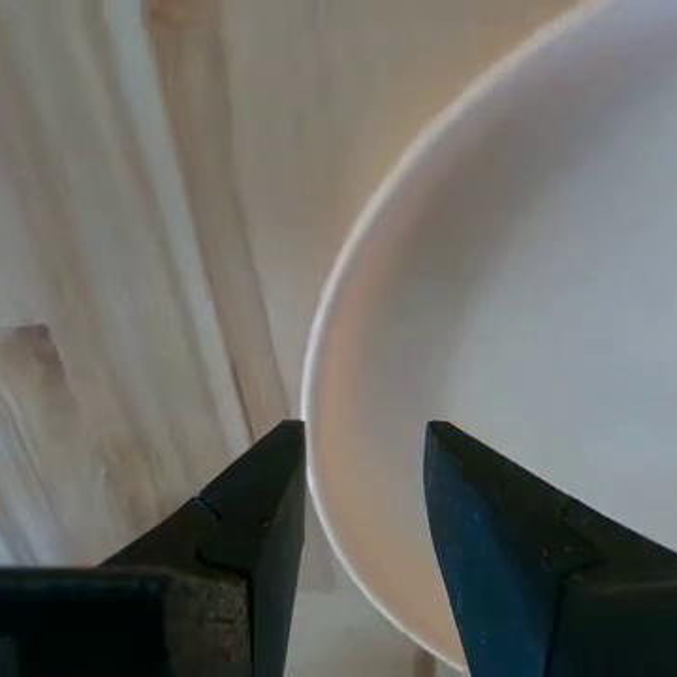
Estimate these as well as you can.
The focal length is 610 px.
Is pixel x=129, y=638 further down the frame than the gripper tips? yes
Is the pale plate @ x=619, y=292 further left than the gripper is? no
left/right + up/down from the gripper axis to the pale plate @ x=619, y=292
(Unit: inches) right by 2.2 in and up by 0.8 in
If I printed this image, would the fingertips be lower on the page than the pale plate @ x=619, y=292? yes
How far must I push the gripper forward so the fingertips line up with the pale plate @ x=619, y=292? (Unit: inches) around 1.3 in
